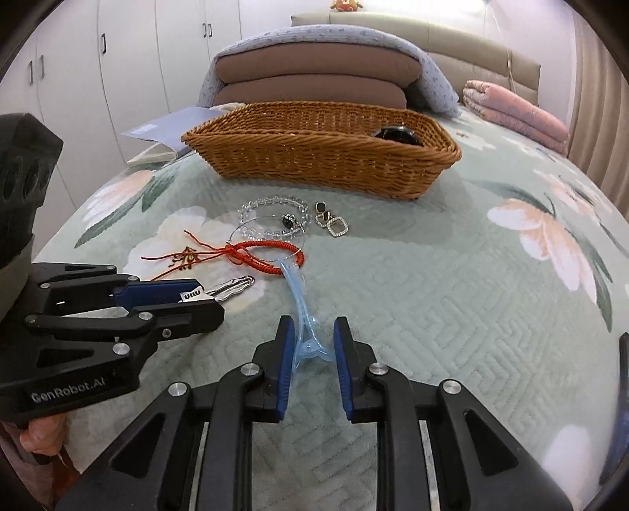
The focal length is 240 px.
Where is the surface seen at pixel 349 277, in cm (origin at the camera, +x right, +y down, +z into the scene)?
(2.3, 1.0, 15.4)

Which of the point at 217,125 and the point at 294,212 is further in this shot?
the point at 217,125

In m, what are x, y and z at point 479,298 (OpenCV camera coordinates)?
(0.112, 0.025, 0.134)

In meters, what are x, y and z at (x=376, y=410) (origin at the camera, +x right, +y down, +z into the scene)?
(0.020, 0.047, 0.064)

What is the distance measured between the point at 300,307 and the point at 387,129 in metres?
0.205

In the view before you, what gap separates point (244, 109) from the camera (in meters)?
0.305

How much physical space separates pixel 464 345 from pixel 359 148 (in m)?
0.158

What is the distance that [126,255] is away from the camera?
17.7 centimetres

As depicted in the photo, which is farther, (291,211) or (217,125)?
(217,125)

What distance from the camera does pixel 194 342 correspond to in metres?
0.122

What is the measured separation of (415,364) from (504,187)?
12.16 inches

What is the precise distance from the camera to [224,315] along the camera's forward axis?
0.136m

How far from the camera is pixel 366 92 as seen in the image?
0.543 meters

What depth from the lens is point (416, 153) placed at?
0.161 metres

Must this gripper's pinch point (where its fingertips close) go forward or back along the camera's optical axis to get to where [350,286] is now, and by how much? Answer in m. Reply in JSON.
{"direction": "forward", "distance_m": 0.019}

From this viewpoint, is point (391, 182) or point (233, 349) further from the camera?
point (391, 182)

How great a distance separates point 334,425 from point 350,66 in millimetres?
756

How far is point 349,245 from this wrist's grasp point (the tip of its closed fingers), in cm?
7.1

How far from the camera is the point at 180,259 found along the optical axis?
6.71 inches

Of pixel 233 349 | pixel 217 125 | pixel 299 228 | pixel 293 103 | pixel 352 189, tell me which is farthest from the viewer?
pixel 293 103

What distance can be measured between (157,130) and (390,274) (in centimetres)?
50.0

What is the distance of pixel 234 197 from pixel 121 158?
1167 millimetres

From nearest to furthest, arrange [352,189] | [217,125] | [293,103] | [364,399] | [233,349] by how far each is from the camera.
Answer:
[364,399] < [233,349] < [352,189] < [217,125] < [293,103]

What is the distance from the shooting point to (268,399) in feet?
0.221

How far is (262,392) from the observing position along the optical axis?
7.0cm

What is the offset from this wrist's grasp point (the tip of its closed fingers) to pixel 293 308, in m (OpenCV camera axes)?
(-0.013, -0.009, 0.010)

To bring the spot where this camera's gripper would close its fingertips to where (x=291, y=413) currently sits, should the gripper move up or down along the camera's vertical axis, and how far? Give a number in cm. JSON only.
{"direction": "down", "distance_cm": 3.4}
